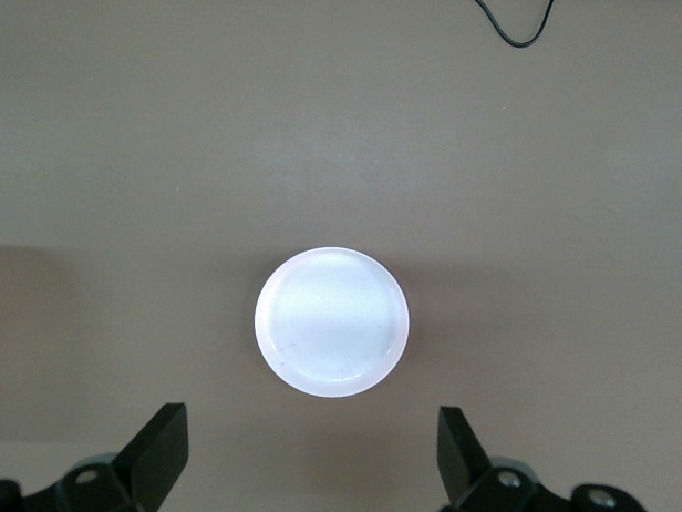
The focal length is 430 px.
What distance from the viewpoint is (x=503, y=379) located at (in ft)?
1.764

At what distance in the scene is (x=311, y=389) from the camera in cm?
53.3

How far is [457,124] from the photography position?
50.5 cm

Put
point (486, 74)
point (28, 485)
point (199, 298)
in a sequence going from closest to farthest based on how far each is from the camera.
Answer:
1. point (486, 74)
2. point (199, 298)
3. point (28, 485)

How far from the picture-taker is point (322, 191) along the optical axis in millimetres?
518

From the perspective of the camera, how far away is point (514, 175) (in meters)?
0.510

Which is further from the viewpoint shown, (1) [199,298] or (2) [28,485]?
(2) [28,485]

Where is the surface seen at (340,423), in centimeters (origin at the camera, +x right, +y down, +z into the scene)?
(-0.1, 21.7, 55.1)

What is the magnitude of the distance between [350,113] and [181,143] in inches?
8.13

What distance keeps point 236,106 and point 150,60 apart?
4.54 inches

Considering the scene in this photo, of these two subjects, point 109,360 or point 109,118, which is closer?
point 109,118

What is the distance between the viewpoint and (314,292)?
526 mm

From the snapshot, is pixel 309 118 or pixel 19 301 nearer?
pixel 309 118

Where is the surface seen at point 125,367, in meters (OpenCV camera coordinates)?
(-0.278, 0.144, 0.551)

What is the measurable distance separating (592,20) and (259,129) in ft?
1.331

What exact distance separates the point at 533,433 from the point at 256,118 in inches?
20.75

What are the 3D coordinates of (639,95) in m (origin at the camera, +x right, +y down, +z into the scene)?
(0.349, -0.187, 0.496)

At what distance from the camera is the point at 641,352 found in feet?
1.736

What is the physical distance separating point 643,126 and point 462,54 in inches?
9.10

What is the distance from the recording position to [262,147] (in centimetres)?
51.5

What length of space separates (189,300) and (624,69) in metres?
0.589

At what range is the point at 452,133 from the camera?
1.662 feet

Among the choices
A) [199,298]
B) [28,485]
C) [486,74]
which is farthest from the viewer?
[28,485]
